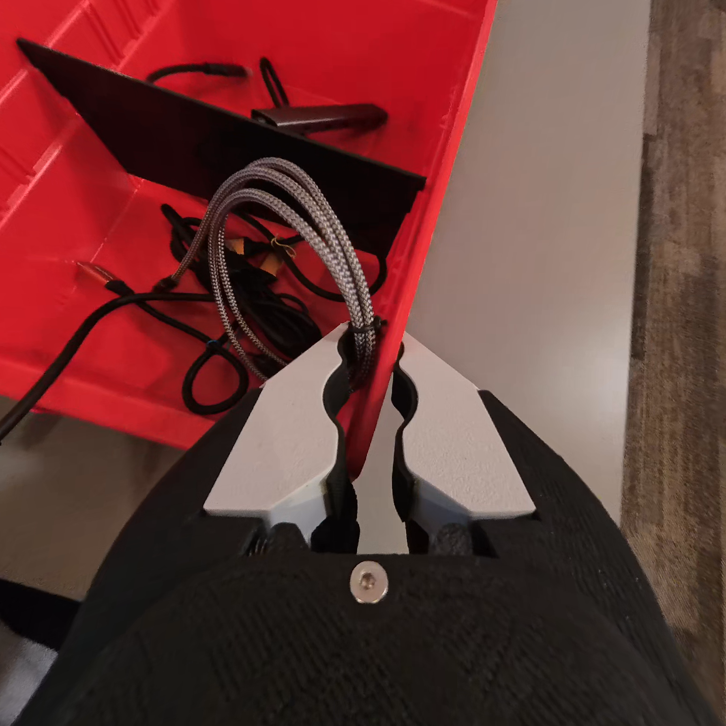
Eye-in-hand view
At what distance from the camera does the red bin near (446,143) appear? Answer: It's about 136 millimetres away.
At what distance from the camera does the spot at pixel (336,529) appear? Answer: It's about 183 millimetres away.
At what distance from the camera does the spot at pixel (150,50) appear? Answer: It's about 205 millimetres away.
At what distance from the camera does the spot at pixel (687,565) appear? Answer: It's about 876 millimetres away.
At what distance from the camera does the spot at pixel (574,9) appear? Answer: It's about 328 millimetres away.
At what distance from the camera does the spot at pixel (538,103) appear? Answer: It's about 290 millimetres away.
